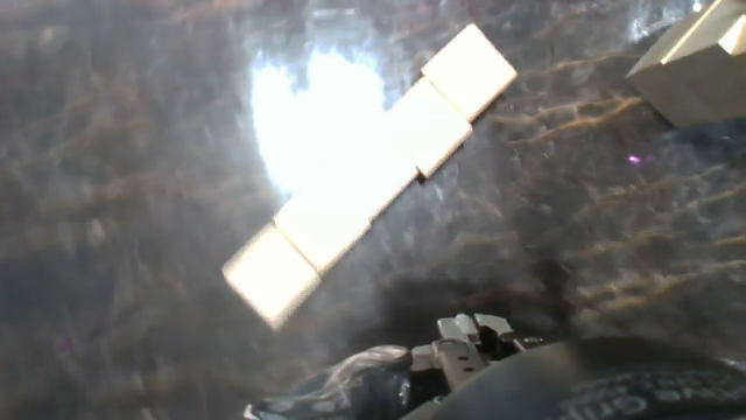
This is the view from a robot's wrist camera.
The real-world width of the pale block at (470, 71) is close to 2.0 in.
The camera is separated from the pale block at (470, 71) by 14.6 in.
